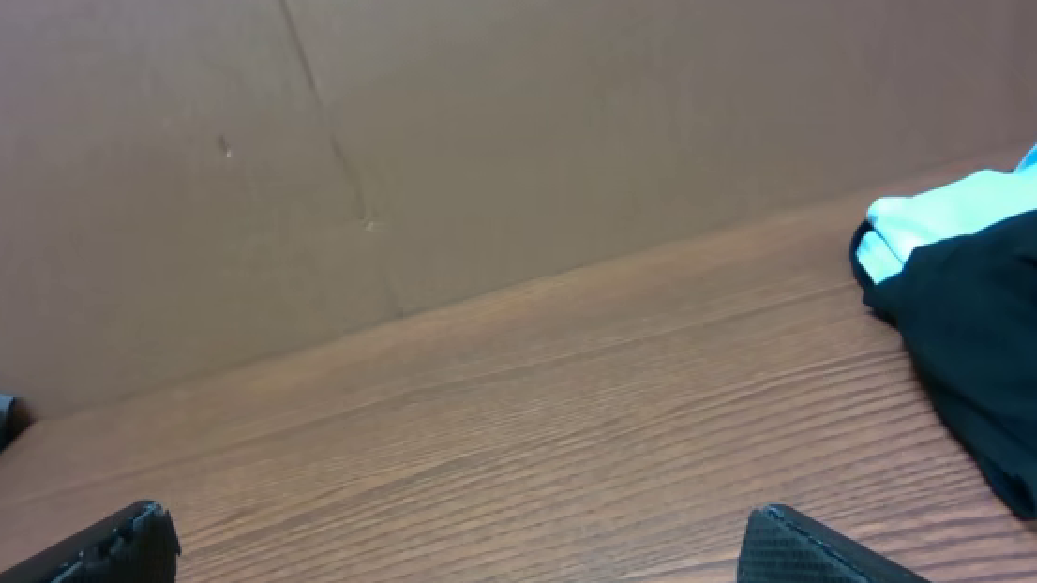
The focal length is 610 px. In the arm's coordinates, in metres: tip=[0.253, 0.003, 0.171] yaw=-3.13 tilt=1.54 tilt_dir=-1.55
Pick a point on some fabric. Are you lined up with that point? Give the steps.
Fabric: at (970, 302)
Going straight down, the gripper lands: below the picture
Gap right in the picture ≈ 0.242 m
Gap up in the picture ≈ 0.226 m
Picture right, in the arm's axes = (cos(yaw), sin(yaw)) = (cos(-3.13), sin(-3.13)) = (-1.000, -0.012)
Picture up, in the arm's axes = (-sin(yaw), cos(yaw)) = (0.012, -1.000)
Move = gap right * picture right + gap up * picture up = 0.242 * (-1.000, -0.012) + 0.226 * (0.012, -1.000) = (-0.239, -0.229) m
New position = tip + move = (0.253, 0.003) + (-0.239, -0.229) = (0.014, -0.226) m
Length of the move = sqrt((-0.239)^2 + (-0.229)^2) = 0.331 m
Lined up (within 0.02 m)? 0.331 >= 0.02, so no
